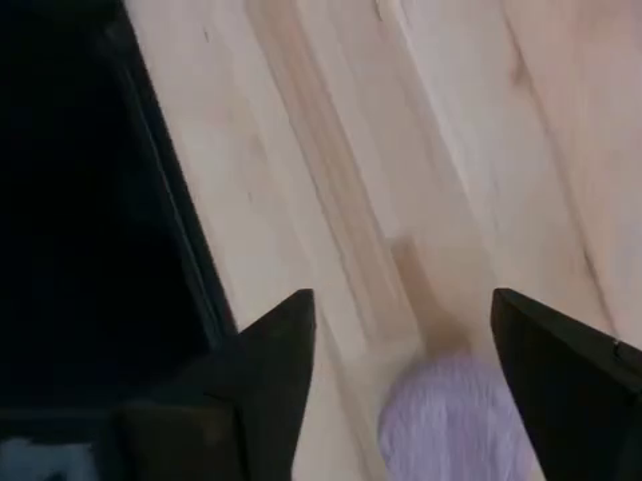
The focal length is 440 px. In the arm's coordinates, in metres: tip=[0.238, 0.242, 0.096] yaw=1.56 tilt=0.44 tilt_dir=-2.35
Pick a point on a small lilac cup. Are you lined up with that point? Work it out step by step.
Small lilac cup: pixel (448, 421)
Spot straight below the gripper: (463, 264)
Offset right in the picture: about 0.000 m
Offset up in the picture: about -0.058 m
Picture right, in the arm's axes = (cos(yaw), sin(yaw)) = (cos(1.56), sin(1.56)) = (0.011, 1.000)
Picture up, in the arm's axes = (-sin(yaw), cos(yaw)) = (-1.000, 0.011)
Move = offset right * picture right + offset up * picture up = 0.000 * (0.011, 1.000) + (-0.058) * (-1.000, 0.011) = (0.058, -0.001) m
New position = tip + move = (0.238, 0.242) + (0.058, -0.001) = (0.296, 0.241) m
Length of the move = sqrt(0.058^2 + (-0.001)^2) = 0.058 m
Lined up (within 0.02 m)? 0.058 >= 0.02, so no
